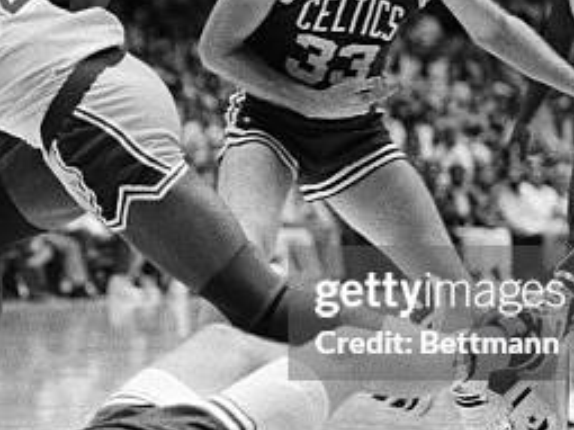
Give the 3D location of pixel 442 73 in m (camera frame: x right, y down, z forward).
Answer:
(1.63, -1.49, 23.07)

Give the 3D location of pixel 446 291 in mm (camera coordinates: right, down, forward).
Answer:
(443, 212, 6112)

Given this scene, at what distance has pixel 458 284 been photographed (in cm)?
613

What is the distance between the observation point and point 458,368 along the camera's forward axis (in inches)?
205

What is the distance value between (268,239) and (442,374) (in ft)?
3.24

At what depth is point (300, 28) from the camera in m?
6.11

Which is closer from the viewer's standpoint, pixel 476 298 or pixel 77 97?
pixel 77 97

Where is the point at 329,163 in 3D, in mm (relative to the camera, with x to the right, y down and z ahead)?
(121, -147, 6198)

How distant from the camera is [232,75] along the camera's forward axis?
243 inches

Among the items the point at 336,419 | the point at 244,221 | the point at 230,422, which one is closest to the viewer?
the point at 230,422

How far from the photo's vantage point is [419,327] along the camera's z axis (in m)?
5.40

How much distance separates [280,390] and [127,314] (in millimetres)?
11052

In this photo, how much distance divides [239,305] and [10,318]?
9747 mm

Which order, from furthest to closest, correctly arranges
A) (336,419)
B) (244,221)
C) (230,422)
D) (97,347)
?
1. (97,347)
2. (336,419)
3. (244,221)
4. (230,422)

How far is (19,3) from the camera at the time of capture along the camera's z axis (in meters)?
5.26

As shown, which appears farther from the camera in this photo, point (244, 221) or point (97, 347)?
point (97, 347)

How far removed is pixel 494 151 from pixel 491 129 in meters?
0.76

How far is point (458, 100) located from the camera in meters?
22.6

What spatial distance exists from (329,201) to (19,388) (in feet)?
10.6

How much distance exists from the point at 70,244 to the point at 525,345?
40.2 ft

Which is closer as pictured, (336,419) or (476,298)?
(476,298)

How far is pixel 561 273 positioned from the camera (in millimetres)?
6180

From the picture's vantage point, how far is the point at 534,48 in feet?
21.0
